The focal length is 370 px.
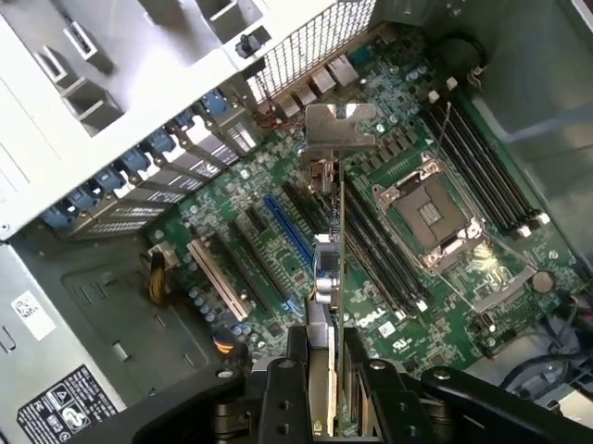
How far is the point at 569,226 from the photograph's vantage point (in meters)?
0.322

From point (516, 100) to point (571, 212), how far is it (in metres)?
0.109

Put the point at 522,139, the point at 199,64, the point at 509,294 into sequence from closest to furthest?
the point at 199,64
the point at 509,294
the point at 522,139

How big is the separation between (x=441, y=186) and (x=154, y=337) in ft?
0.905

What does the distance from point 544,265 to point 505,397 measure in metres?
0.310

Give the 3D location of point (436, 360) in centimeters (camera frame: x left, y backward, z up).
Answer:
(-13.3, -34.3, -12.7)

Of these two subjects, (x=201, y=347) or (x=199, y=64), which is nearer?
(x=199, y=64)

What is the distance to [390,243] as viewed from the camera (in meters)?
0.335

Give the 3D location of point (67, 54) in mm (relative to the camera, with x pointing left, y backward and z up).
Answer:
(222, -351, 168)

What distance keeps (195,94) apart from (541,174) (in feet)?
0.966

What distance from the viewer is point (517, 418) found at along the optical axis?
80 millimetres

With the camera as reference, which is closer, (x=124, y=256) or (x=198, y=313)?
(x=124, y=256)

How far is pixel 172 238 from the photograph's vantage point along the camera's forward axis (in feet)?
1.134

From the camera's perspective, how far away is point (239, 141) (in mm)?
284

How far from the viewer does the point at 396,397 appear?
8.6 cm

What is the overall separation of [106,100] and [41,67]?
91mm

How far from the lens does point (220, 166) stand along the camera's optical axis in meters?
0.323

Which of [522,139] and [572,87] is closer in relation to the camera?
[572,87]

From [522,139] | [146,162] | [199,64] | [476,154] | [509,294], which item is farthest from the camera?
[476,154]

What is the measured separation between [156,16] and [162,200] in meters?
0.185

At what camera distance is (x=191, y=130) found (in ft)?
0.769

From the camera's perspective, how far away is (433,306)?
0.341 meters

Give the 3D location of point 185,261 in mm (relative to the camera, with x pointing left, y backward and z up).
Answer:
(102, -338, -33)
